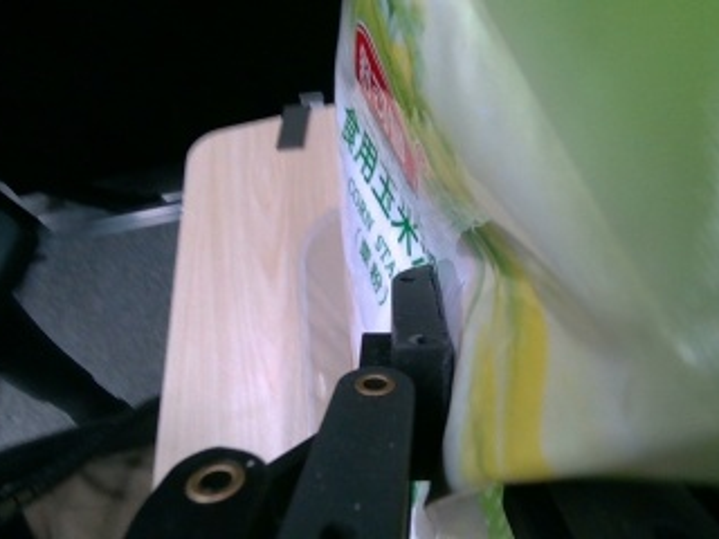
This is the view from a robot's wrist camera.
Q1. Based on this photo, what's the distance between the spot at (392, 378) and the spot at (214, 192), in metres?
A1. ~0.317 m

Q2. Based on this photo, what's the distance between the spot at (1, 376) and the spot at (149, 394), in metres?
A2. ~0.590 m

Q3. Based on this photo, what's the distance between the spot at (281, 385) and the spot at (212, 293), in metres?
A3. ~0.081 m

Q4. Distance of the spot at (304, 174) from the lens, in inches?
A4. ~13.9 in

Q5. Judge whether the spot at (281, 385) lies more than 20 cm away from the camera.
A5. yes

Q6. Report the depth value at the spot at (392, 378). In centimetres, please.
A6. ~7.3 cm

